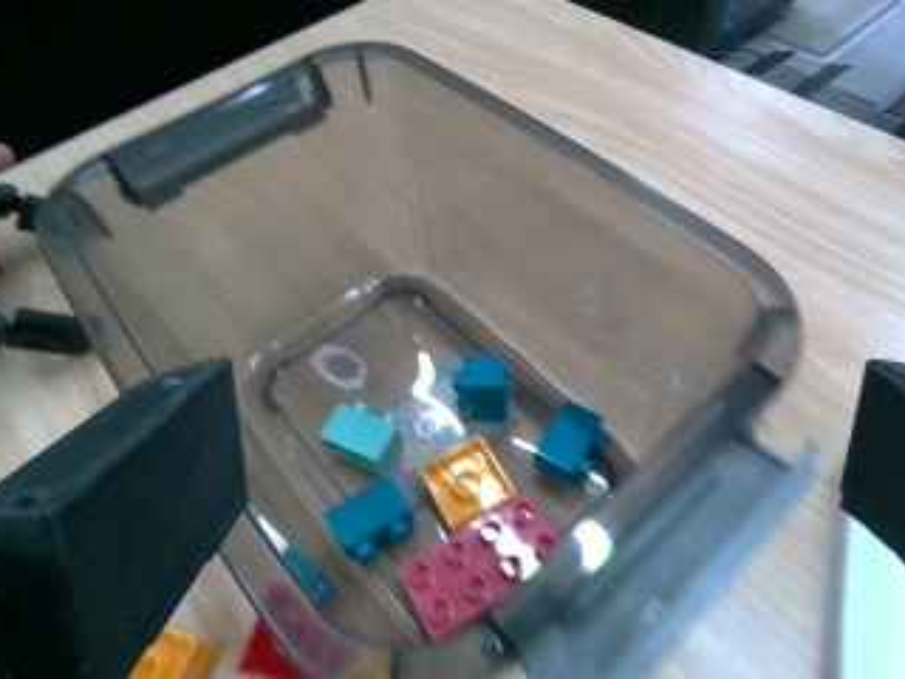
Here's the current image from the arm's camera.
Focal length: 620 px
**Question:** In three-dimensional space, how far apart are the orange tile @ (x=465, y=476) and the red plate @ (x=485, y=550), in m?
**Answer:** I'd say 0.034 m.

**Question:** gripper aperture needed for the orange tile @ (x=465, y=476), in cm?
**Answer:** My estimate is 3.3 cm.

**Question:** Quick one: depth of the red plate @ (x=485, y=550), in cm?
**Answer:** Depth: 24.8 cm.

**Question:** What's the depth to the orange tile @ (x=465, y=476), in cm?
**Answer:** Roughly 26.9 cm from the viewpoint.

